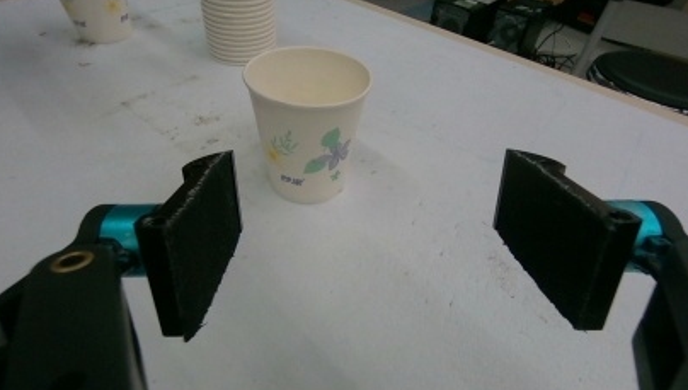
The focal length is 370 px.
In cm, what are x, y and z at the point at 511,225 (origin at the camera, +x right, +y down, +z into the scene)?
(4.7, 0.8, 10.3)

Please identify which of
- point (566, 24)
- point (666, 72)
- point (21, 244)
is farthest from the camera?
point (566, 24)

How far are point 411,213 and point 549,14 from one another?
1.834 meters

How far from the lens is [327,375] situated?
0.561 feet

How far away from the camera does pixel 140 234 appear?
6.9 centimetres

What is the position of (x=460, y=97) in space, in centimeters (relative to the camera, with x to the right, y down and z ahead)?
(11.4, -9.5, 36.3)

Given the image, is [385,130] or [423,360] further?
[385,130]

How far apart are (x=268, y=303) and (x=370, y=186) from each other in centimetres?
11.1

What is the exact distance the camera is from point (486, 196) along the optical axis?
0.874 feet

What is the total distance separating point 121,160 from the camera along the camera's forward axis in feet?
0.861

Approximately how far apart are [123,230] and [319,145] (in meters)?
0.141

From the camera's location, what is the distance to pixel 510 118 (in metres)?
0.345

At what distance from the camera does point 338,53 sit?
230 millimetres

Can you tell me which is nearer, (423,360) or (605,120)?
(423,360)

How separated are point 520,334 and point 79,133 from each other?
33.1 cm

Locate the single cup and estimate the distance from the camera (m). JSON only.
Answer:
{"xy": [310, 125], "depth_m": 0.199}

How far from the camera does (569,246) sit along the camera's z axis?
8.0 centimetres

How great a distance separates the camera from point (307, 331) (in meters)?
0.185
